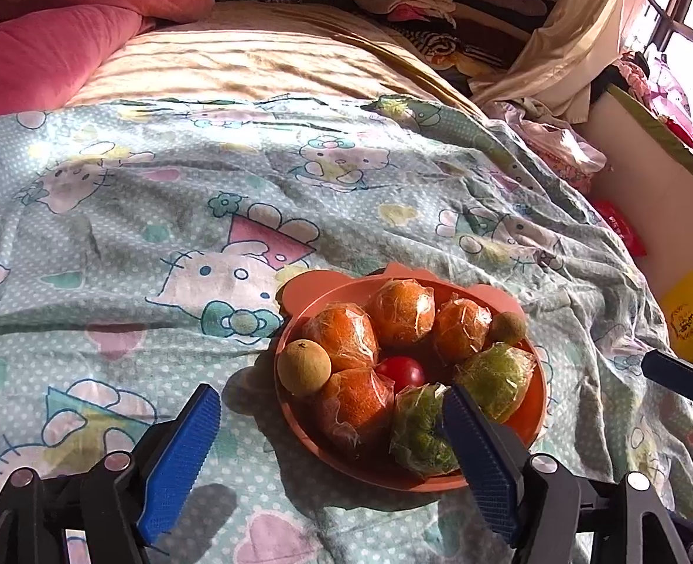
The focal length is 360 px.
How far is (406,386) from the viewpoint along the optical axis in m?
0.180

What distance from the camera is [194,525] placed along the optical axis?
119 mm

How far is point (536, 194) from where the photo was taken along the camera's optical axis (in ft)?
1.257

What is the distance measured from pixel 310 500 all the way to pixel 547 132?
1.421m

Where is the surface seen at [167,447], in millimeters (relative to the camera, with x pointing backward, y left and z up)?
(-72, 43, -39)

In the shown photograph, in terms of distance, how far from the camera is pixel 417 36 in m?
1.214

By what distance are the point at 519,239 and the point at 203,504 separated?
1.039 ft

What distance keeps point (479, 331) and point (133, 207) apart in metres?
0.241

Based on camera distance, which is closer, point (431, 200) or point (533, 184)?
point (431, 200)

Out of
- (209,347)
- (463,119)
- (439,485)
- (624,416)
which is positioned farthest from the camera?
(463,119)

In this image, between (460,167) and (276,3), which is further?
(276,3)

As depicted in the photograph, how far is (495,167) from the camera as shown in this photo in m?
0.411

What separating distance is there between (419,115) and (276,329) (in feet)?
1.290

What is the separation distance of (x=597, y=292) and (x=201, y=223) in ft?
1.146

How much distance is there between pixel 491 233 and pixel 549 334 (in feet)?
0.365

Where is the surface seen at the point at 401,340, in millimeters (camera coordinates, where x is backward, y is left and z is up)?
(-199, -31, -32)

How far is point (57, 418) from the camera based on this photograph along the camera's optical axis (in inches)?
5.07

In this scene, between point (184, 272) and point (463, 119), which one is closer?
point (184, 272)

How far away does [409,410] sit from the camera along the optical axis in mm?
145

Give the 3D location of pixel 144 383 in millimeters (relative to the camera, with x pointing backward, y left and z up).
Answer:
(-158, 102, -51)

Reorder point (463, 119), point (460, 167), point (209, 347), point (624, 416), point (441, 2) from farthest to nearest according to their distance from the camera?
point (441, 2) > point (463, 119) > point (460, 167) > point (624, 416) > point (209, 347)

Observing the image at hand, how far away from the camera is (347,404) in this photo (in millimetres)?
153

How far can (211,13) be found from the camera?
0.838 metres
